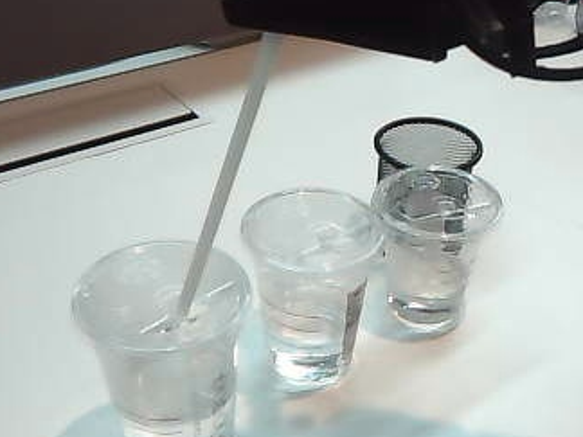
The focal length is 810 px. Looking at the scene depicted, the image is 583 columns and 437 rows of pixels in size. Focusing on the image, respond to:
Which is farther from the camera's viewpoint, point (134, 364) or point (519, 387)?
point (519, 387)

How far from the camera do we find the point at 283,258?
20.40 inches

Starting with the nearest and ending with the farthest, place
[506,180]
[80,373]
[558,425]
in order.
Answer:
[558,425] → [80,373] → [506,180]

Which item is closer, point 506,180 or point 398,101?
point 506,180

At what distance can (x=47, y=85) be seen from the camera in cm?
96.3

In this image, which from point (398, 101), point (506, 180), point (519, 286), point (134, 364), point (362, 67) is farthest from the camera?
point (362, 67)

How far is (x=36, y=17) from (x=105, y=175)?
20.3 cm

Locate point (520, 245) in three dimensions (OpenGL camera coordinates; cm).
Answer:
(20.9, -2.4, -73.5)

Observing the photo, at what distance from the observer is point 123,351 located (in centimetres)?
42.3

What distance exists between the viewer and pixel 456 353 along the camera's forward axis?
61.9cm

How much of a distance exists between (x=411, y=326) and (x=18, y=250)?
0.341m

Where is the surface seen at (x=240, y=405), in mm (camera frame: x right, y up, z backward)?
(-37, -133, -573)

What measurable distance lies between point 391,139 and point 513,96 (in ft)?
1.102

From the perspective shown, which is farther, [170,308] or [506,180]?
[506,180]

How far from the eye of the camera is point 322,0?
322mm

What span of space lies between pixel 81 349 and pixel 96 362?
0.061 ft

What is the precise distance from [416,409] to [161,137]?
441mm

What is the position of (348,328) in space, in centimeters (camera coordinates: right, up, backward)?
(3.9, -7.6, -56.2)

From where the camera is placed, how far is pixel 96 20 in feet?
3.078

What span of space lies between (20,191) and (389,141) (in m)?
0.350

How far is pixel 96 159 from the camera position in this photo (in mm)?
839

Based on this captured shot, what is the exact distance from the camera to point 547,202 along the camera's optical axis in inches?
31.30

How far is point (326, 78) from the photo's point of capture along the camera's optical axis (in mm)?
1005
